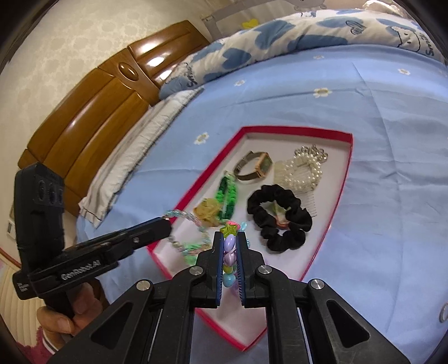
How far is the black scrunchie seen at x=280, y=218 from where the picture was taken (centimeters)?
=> 18.2 cm
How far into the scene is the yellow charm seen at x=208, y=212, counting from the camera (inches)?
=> 9.4 in
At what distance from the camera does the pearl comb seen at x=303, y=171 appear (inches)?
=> 8.4 in
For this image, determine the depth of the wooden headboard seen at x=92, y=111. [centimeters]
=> 67.6 cm
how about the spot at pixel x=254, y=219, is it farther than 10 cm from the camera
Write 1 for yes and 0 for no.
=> 1
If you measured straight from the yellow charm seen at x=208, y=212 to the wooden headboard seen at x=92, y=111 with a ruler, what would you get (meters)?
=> 0.988 m
